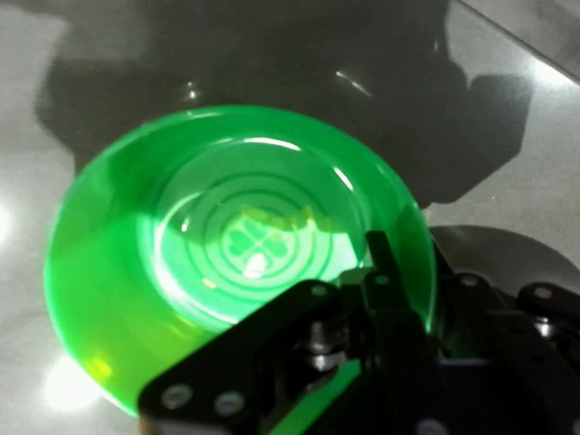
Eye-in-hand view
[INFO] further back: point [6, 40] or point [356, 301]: point [6, 40]
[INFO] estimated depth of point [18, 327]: 20.1 centimeters
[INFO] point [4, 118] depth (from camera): 16.6 centimeters
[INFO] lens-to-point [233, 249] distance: 18.2 centimeters
